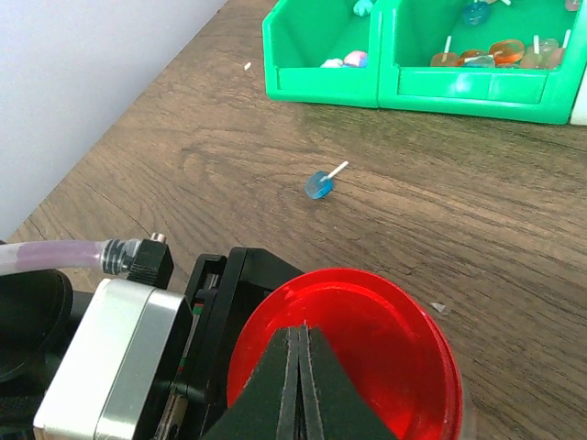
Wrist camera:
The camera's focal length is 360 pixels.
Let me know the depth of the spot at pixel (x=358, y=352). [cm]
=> approx. 9.7 cm
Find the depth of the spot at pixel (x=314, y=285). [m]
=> approx. 0.110 m
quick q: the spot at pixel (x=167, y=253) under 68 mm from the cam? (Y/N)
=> N
